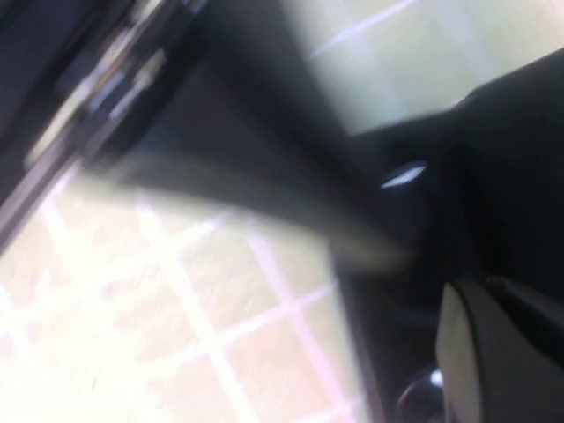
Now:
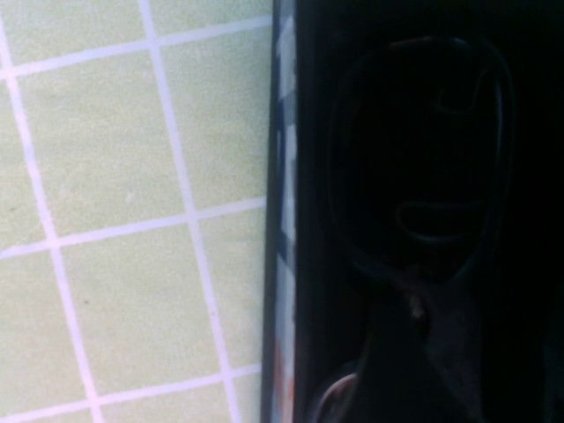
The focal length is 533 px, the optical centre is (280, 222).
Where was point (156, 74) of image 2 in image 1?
[246, 227]
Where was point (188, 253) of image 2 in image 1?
[291, 334]
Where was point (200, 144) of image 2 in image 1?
[282, 262]
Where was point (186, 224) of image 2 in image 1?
[285, 315]
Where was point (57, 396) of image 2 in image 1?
out of view
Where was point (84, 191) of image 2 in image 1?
[219, 309]
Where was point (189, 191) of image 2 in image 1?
[283, 293]
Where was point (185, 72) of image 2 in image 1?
[263, 221]
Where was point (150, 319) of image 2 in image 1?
[277, 384]
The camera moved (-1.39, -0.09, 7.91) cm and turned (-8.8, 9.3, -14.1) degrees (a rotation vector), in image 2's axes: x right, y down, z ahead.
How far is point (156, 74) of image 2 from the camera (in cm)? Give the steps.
In image 1: (246, 227)
Lens distortion: small
With the camera's turn undone = (246, 227) rotated by (8.8, -9.3, 14.1) degrees = (167, 125)
Disparity in y = 125 - 74 = 51 px
Pixels from centre = 125 - 222 = -97 px
Depth = (focal length · move down - pixels from centre · move ahead) / disparity = (533 · (-0.09) - (-97) · 7.91) / 51 = (-47.97 - (-767.27)) / 51 = 719.3 / 51 = 14.1 cm
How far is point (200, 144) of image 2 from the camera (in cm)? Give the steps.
In image 1: (282, 262)
Lens distortion: small
With the camera's turn undone = (282, 262) rotated by (8.8, -9.3, 14.1) degrees = (196, 169)
Disparity in y = 169 - 144 = 25 px
Pixels from centre = 169 - 222 = -53 px
Depth = (focal length · move down - pixels from centre · move ahead) / disparity = (533 · (-0.09) - (-53) · 7.91) / 25 = (-47.97 - (-419.23)) / 25 = 371.26 / 25 = 14.9 cm
